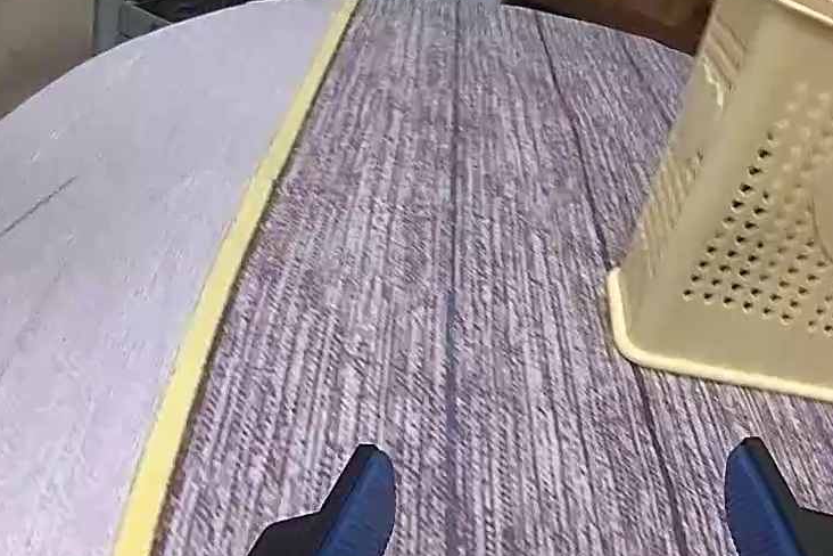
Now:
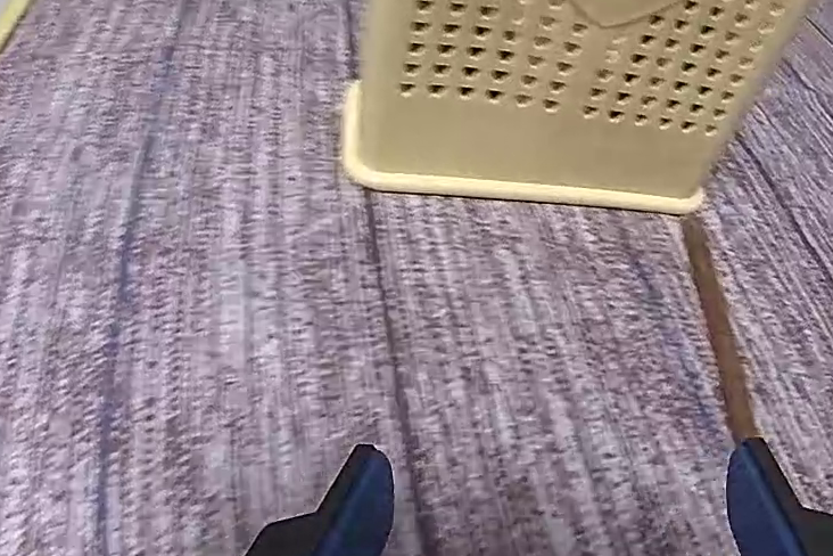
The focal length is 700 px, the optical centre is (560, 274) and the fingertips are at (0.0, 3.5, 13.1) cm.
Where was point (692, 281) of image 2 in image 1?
out of view
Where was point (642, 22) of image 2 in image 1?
out of view
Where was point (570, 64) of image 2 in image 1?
[807, 290]
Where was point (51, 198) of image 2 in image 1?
[370, 328]
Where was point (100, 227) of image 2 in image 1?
[422, 362]
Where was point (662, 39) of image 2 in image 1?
out of view
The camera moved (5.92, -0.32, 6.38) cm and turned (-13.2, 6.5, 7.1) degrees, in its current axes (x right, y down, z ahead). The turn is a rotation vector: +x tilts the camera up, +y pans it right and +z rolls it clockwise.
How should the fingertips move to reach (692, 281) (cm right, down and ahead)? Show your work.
Same point in image 1: out of view, so can't triangulate
Estimated depth: about 22.7 cm
Right of the camera = (x - centre x) * depth / focal length = (692 - 560) * 22.7 / 700 = 4.3 cm
Down from the camera = (y - centre y) * depth / focal length = (281 - 274) * 22.7 / 700 = 0.2 cm
From the fingertips = (right, down, depth) - fingertips = (4.3, 0.2, 22.7) - (0.0, 3.5, 13.1) = (4.3, -3.3, 9.6) cm
Would closing now pinch that exact spot? no
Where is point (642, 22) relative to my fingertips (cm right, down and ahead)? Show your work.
Same point in image 1: out of view, so can't triangulate
Estimated depth: about 18.7 cm
Right of the camera: about 2.3 cm
Down from the camera: about -7.1 cm
From the fingertips = (right, down, depth) - fingertips = (2.3, -7.1, 18.7) - (0.0, 3.5, 13.1) = (2.3, -10.6, 5.6) cm
Would closing now pinch that exact spot? no
